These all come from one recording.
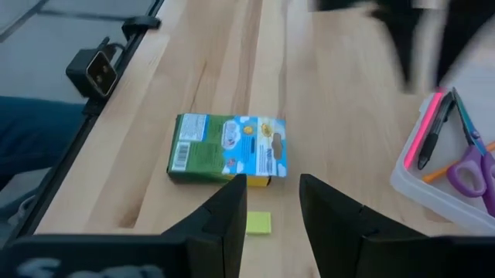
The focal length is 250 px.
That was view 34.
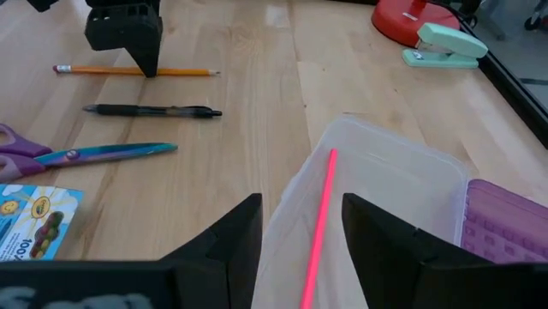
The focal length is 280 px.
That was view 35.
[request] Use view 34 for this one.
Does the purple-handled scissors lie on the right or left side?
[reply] right
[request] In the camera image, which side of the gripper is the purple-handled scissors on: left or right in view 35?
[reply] left
